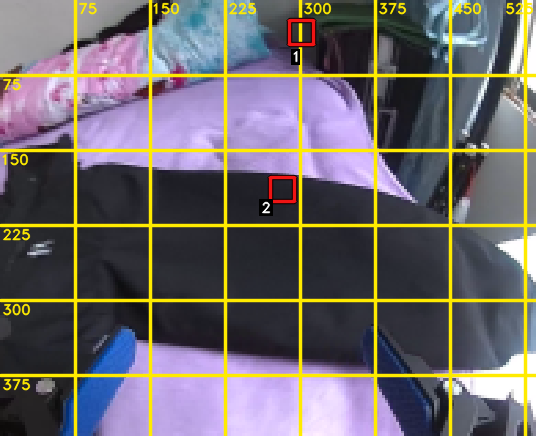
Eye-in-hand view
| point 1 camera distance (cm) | 91.7 |
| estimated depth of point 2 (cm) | 33.0 |
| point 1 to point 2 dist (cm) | 91.3 |
